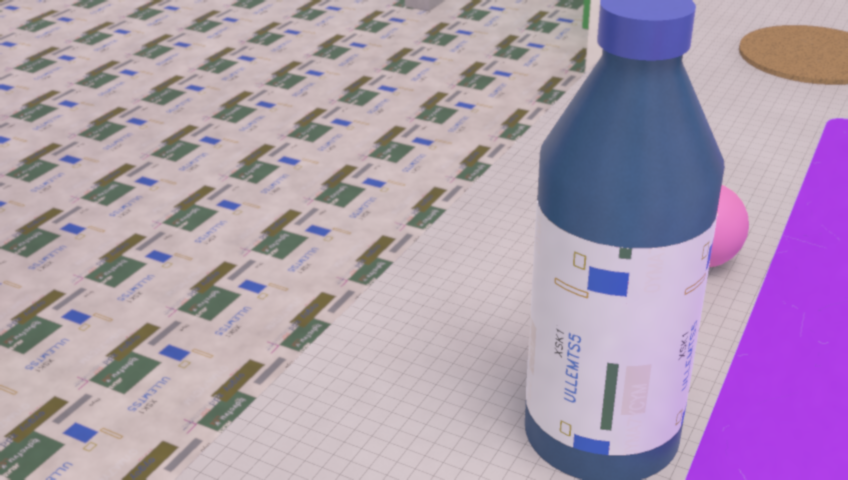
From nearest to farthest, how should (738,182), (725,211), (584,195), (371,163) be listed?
(584,195)
(725,211)
(738,182)
(371,163)

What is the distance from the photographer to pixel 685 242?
349mm

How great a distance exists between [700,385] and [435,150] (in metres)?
2.185

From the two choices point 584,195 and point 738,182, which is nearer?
point 584,195

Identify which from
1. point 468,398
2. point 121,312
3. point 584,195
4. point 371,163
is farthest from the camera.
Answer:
point 371,163

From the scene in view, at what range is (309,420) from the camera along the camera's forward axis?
435 mm

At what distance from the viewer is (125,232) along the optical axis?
229.8 centimetres

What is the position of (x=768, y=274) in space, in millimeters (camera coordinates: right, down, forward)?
(171, 17, 522)

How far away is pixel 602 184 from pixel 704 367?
15.7 cm

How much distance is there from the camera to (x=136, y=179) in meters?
2.502

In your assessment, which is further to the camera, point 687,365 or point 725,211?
point 725,211

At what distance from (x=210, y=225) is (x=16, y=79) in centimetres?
107.2

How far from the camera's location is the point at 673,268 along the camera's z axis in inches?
13.88

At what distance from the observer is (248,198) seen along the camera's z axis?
2.420m

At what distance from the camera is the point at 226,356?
75.86 inches

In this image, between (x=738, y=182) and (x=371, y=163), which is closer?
(x=738, y=182)

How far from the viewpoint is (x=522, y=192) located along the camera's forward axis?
1.951ft

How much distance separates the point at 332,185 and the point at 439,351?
79.39 inches

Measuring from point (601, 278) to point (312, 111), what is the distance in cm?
251.1

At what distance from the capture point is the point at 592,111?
0.342m

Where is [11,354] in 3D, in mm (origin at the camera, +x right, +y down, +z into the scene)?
(-760, 211, 1937)

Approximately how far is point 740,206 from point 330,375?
0.702 feet

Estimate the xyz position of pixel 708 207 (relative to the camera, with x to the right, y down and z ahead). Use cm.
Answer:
(9.4, -1.1, 34.9)
